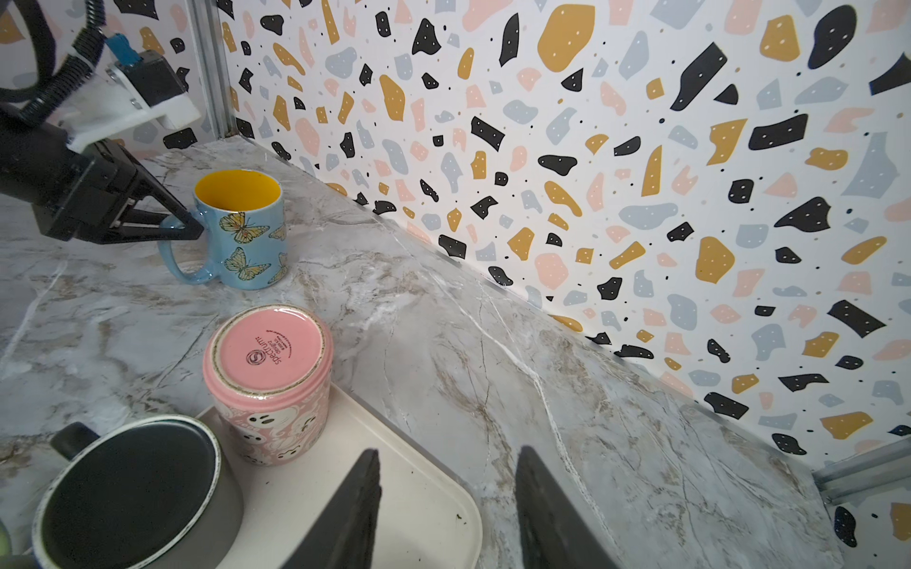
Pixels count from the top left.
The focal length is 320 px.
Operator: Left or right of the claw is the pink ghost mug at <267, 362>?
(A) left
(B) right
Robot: A
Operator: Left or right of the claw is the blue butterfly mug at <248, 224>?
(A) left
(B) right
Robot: A
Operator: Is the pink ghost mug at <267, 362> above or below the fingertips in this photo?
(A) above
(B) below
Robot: A
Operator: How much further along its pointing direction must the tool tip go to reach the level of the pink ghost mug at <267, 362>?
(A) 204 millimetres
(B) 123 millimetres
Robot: B
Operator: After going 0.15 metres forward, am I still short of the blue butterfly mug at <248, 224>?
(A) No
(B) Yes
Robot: B
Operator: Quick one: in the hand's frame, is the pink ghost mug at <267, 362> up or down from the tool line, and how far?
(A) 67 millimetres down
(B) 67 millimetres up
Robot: A
